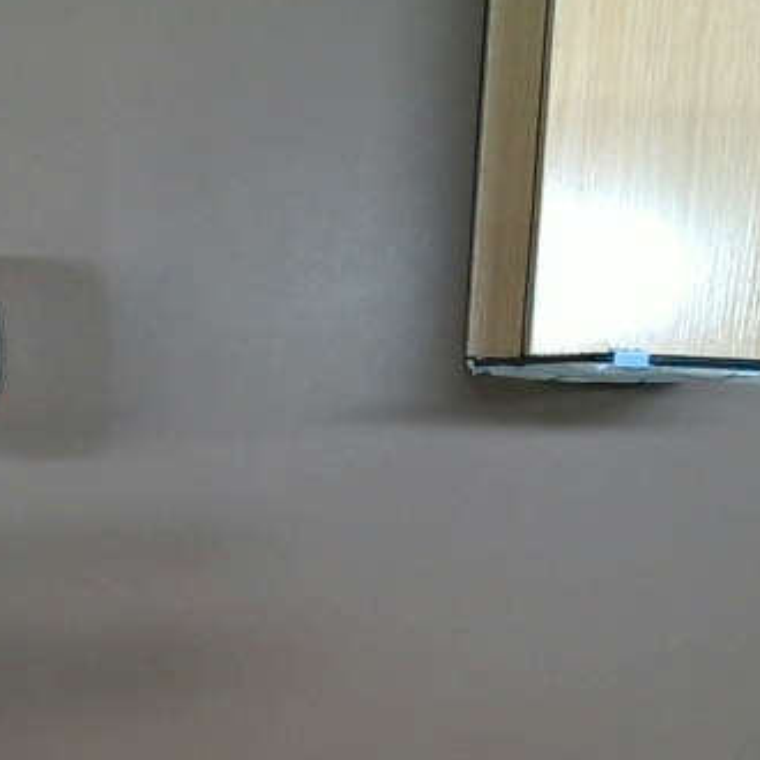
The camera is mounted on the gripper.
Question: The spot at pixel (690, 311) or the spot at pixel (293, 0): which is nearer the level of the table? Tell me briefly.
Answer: The spot at pixel (293, 0) is lower.

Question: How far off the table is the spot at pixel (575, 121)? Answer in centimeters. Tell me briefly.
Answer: It's 15.7 cm up.

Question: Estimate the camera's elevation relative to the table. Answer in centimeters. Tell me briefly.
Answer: The camera is at 63.9 cm.

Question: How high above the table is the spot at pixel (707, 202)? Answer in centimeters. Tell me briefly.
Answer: Its height is 15.6 cm.

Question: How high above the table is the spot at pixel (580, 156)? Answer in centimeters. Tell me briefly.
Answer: Its height is 15.7 cm.

